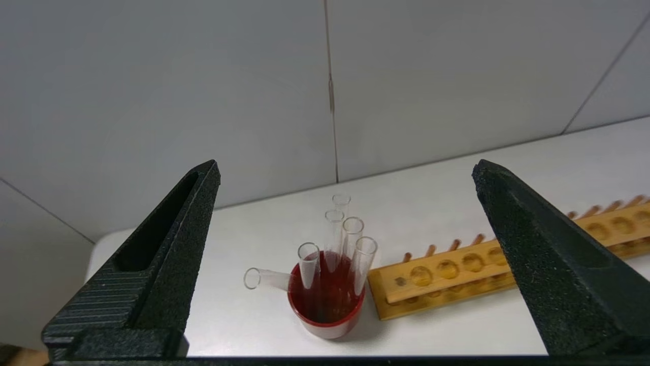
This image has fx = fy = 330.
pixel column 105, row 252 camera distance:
50.2 cm.
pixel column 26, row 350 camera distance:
90.2 cm.
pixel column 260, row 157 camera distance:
45.9 cm.
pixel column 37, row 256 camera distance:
54.2 cm.
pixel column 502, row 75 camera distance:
42.7 cm.
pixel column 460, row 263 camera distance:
35.1 cm.
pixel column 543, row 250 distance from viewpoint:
8.3 cm.
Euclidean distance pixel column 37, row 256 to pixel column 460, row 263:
65.4 cm.
